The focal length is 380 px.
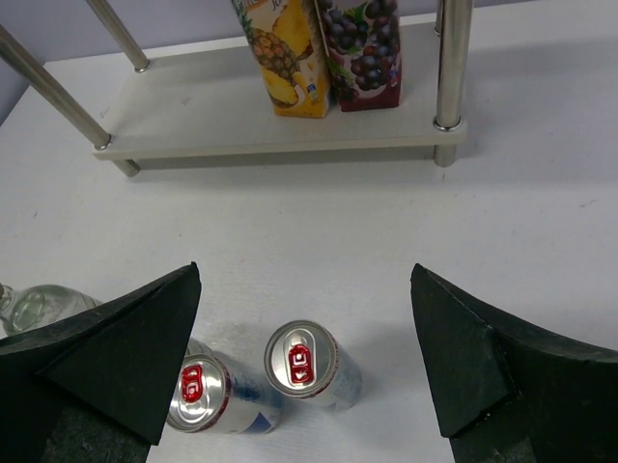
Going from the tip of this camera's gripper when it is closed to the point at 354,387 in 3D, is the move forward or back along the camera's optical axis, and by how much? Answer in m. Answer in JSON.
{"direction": "forward", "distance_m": 0.178}

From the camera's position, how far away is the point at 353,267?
16.74 inches

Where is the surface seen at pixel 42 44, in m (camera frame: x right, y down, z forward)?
(-0.573, -0.388, 0.786)

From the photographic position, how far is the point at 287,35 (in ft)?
1.197

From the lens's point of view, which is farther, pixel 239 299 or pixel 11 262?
pixel 11 262

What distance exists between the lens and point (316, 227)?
0.462m

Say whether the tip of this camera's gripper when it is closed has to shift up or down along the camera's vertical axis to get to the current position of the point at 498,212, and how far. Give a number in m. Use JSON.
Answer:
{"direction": "up", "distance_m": 0.038}

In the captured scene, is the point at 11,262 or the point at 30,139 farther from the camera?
the point at 30,139

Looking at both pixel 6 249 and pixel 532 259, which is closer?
pixel 532 259

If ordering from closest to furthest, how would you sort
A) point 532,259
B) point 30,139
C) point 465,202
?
point 532,259
point 465,202
point 30,139

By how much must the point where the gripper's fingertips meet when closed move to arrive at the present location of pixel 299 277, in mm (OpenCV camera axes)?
(-14, 35, 285)

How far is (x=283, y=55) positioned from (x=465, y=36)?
0.568ft

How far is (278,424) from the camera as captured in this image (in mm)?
364

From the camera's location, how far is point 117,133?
21.09 inches

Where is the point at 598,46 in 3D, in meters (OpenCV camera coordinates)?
(0.372, -0.243, 0.497)

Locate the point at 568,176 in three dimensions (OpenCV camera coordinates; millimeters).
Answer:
(280, -60, 418)

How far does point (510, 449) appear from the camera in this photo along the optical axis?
73mm

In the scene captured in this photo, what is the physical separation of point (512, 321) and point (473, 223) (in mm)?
352

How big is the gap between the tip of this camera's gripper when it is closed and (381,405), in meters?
0.257

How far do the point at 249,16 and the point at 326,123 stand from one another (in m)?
0.143

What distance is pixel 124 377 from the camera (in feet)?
0.310

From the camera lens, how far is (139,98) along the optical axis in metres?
0.564

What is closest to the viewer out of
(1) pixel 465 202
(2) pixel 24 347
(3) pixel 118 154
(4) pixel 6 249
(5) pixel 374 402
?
(2) pixel 24 347

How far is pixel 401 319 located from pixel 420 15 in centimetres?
49.5

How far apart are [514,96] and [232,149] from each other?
14.54 inches

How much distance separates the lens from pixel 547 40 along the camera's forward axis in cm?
52.3

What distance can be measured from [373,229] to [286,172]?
150mm
